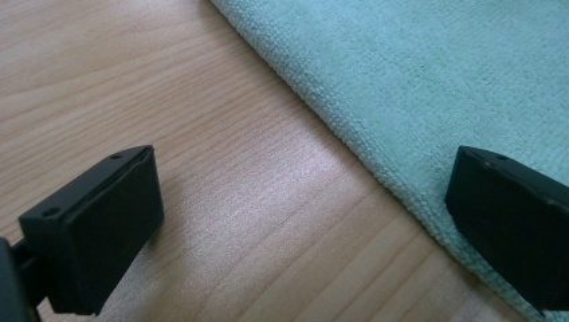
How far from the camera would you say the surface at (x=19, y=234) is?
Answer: roughly 9.1cm
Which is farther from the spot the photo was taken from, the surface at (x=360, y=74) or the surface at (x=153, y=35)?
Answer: the surface at (x=153, y=35)
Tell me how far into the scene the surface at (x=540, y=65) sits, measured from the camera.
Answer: roughly 10.8cm
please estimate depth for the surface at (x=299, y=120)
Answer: roughly 11.0cm
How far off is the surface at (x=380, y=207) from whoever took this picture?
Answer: roughly 9.8cm
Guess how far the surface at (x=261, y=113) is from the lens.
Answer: roughly 11.1cm
